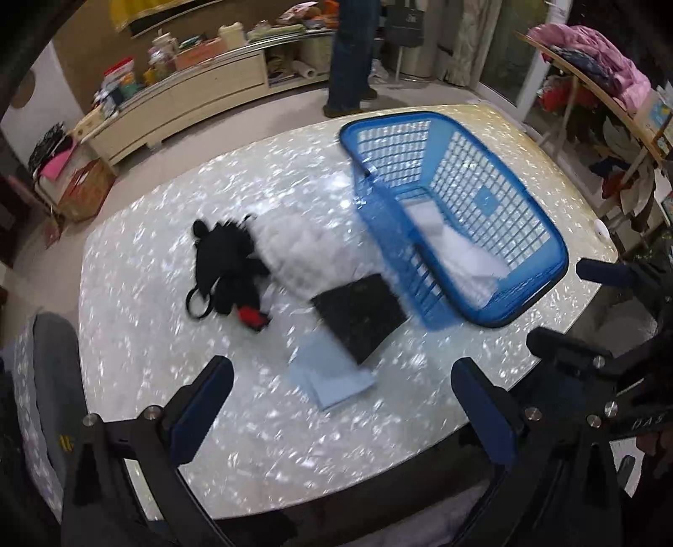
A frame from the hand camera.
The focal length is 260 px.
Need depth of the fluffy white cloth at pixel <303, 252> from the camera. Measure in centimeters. Approx. 32.2 centimeters
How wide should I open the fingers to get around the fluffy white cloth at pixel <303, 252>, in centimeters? Approx. 9.6 centimeters
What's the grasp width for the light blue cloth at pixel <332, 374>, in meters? Approx. 0.086 meters
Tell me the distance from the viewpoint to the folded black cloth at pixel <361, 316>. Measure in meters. Approx. 0.298 meters
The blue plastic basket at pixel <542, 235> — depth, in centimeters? Approx. 23.3 centimeters
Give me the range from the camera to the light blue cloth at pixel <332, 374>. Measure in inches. Approx. 11.3 inches
